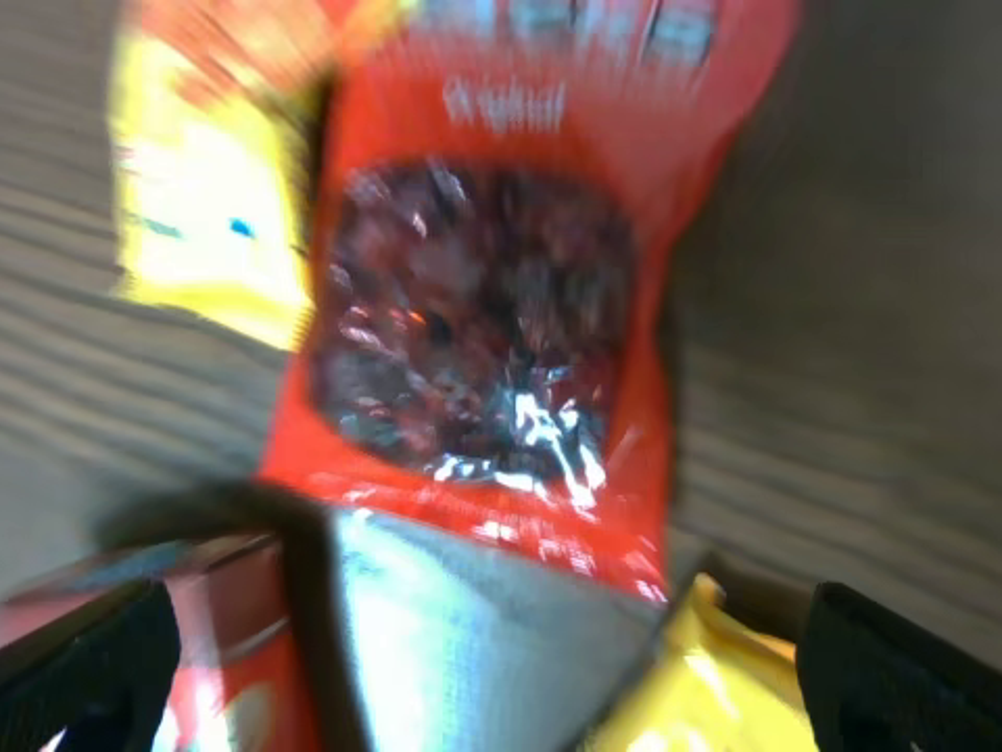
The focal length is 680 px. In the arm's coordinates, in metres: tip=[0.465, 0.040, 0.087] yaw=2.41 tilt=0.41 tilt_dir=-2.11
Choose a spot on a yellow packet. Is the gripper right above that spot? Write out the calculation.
Yellow packet: pixel (714, 700)
Going straight down, the gripper lands at: (499, 506)
Error right in the image: about 0.055 m
Error up in the image: about -0.050 m
Image right, in the arm's axes = (cos(yaw), sin(yaw)) = (cos(2.41), sin(2.41)) = (-0.744, 0.668)
Image up, in the arm's axes = (-sin(yaw), cos(yaw)) = (-0.668, -0.744)
Move = error right * image right + error up * image up = 0.055 * (-0.744, 0.668) + (-0.050) * (-0.668, -0.744) = (-0.008, 0.074) m
New position = tip + move = (0.465, 0.040) + (-0.008, 0.074) = (0.457, 0.114) m
Distance to move = sqrt((-0.008)^2 + 0.074^2) = 0.074 m
Lined up (within 0.02 m)? 0.074 >= 0.02, so no
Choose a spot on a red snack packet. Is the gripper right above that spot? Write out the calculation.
Red snack packet: pixel (539, 118)
Going straight down, the gripper lands at: (499, 506)
Error right in the image: about 0.008 m
Error up in the image: about 0.091 m
Image right, in the arm's axes = (cos(yaw), sin(yaw)) = (cos(2.41), sin(2.41)) = (-0.744, 0.668)
Image up, in the arm's axes = (-sin(yaw), cos(yaw)) = (-0.668, -0.744)
Move = error right * image right + error up * image up = 0.008 * (-0.744, 0.668) + 0.091 * (-0.668, -0.744) = (-0.067, -0.062) m
New position = tip + move = (0.465, 0.040) + (-0.067, -0.062) = (0.398, -0.022) m
Distance to move = sqrt((-0.067)^2 + (-0.062)^2) = 0.091 m
Lined up (within 0.02 m)? 0.091 >= 0.02, so no
